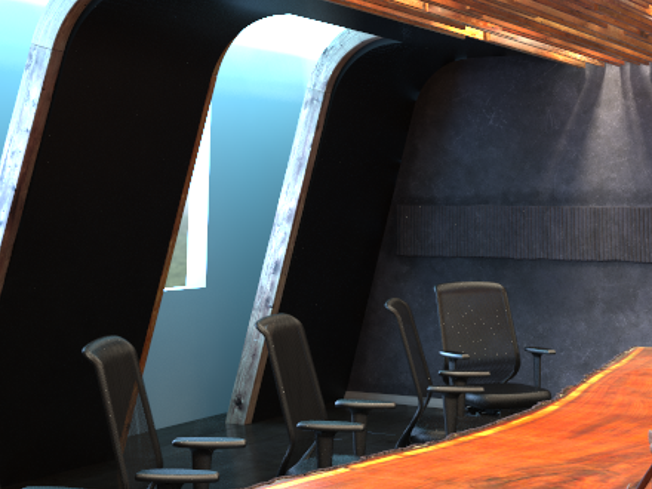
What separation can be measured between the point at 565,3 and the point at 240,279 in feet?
16.7

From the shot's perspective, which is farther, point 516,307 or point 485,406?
point 516,307

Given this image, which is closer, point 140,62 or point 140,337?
point 140,62

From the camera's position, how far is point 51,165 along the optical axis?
8133 mm

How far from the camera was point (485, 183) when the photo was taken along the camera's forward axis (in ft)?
38.7

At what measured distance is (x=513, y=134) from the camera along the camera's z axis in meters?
11.7

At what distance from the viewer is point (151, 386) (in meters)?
10.8

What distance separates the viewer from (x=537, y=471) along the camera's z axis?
16.1 feet

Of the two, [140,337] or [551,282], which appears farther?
[551,282]

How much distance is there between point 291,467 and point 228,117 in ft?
18.4

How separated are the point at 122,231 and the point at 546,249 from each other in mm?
4150

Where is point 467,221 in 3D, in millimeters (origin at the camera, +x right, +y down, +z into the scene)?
(1265, -204, 11876)

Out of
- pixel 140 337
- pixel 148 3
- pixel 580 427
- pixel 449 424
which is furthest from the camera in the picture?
pixel 140 337

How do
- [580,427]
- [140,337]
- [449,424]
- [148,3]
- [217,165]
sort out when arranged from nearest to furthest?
[580,427] → [449,424] → [148,3] → [140,337] → [217,165]

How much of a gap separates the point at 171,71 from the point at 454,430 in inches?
126

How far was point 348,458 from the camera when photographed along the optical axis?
6482 mm

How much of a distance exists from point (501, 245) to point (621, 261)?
1.08 metres

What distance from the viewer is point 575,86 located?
11346 mm

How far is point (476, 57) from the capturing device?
463 inches

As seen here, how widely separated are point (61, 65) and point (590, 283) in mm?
5332

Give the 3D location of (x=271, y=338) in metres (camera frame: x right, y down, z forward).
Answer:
(-0.25, 0.41, 6.26)

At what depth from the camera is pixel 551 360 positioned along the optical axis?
37.9 feet

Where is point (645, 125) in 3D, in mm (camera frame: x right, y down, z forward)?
(2710, -984, 11052)
